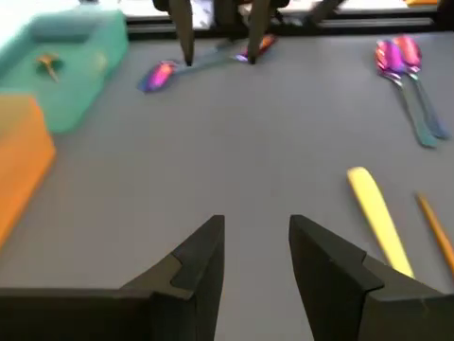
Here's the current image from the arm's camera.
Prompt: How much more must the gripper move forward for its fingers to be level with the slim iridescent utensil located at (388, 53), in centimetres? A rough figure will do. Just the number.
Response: 36

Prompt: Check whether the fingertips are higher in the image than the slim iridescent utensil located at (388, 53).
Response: no

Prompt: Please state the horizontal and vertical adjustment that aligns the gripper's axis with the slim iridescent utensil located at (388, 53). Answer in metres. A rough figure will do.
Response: 0.21 right / 0.07 up

